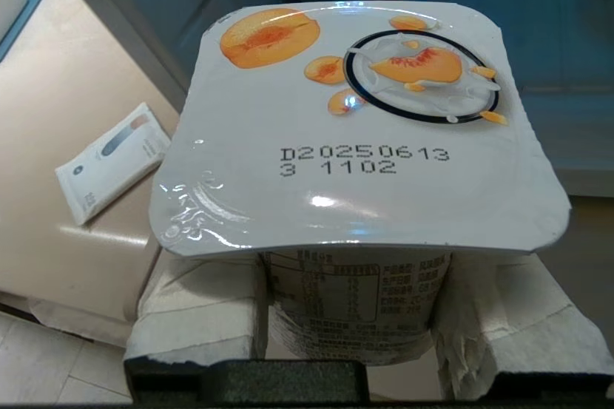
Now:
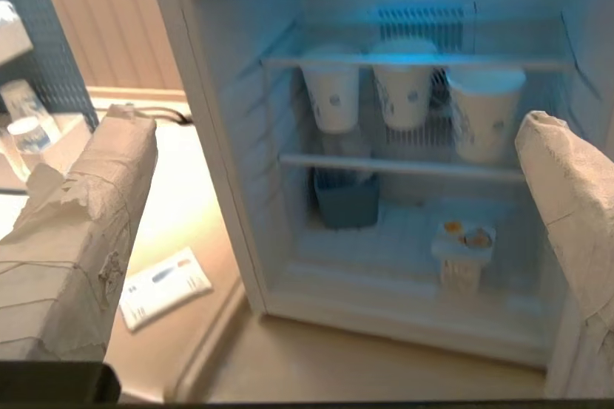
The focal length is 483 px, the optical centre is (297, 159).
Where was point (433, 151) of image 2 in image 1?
out of view
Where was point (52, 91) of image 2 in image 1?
out of view
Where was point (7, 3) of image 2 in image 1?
out of view
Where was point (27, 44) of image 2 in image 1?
out of view
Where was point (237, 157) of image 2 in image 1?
out of view
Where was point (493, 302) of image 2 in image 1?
[609, 108]
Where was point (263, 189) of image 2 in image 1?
out of view
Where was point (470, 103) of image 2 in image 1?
out of view
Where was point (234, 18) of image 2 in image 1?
out of view
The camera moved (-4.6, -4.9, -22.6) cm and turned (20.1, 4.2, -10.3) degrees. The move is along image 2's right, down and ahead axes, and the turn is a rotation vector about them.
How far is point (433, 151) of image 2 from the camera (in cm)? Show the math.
Match in image 1: out of view, so can't triangulate
Depth ~ 54.8 cm
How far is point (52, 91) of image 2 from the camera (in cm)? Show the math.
Match in image 1: out of view, so can't triangulate
Depth ~ 97.2 cm
